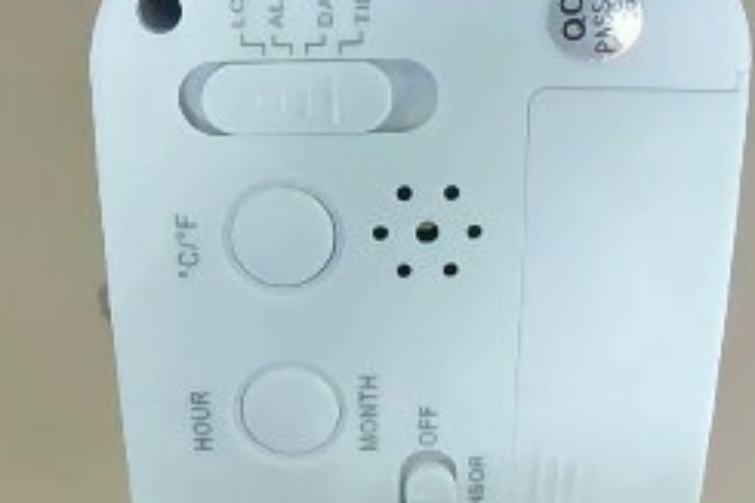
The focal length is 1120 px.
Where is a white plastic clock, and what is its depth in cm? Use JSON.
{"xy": [423, 131], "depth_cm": 10.5}
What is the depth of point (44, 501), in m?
0.352
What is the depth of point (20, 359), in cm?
33.3
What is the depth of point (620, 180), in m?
0.106
